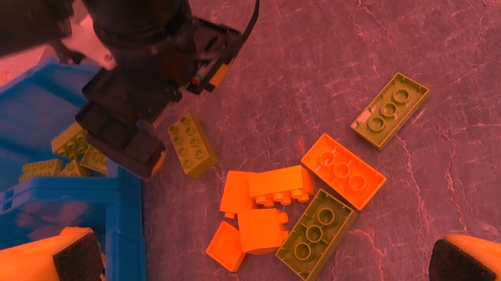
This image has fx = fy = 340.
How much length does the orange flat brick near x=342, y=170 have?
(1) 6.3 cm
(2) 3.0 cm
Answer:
(1)
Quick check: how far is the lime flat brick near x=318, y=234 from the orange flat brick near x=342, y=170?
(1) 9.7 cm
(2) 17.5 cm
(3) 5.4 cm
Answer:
(3)
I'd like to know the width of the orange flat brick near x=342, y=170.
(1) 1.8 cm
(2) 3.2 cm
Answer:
(2)
